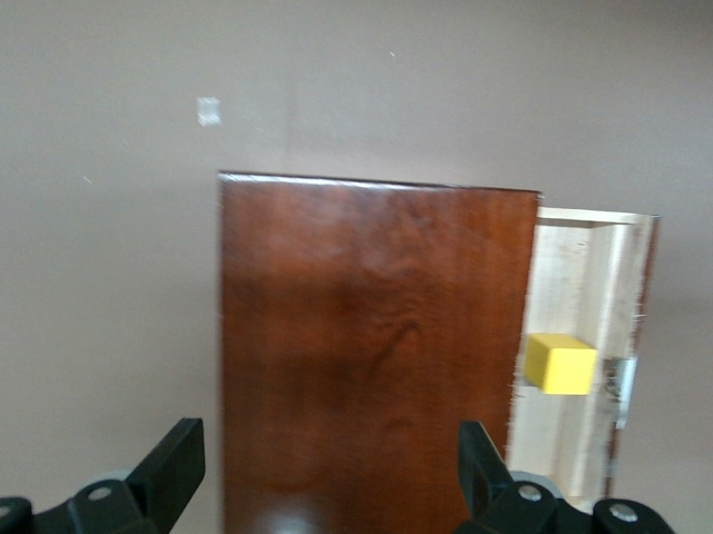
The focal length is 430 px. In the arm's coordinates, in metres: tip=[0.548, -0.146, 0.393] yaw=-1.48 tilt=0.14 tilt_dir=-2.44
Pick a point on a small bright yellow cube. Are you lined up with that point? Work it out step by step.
Small bright yellow cube: pixel (560, 362)
Going straight down, the gripper lands at: (327, 302)
Error right in the image: about 0.226 m
Error up in the image: about -0.083 m
Image right, in the arm's axes = (cos(yaw), sin(yaw)) = (cos(-1.48), sin(-1.48)) = (0.091, -0.996)
Image up, in the arm's axes = (-sin(yaw), cos(yaw)) = (0.996, 0.091)
Move = error right * image right + error up * image up = 0.226 * (0.091, -0.996) + (-0.083) * (0.996, 0.091) = (-0.062, -0.233) m
Target = tip + move = (0.548, -0.146) + (-0.062, -0.233) = (0.486, -0.379) m
Distance to move = sqrt((-0.062)^2 + (-0.233)^2) = 0.241 m
Lined up (within 0.02 m)? 0.241 >= 0.02, so no
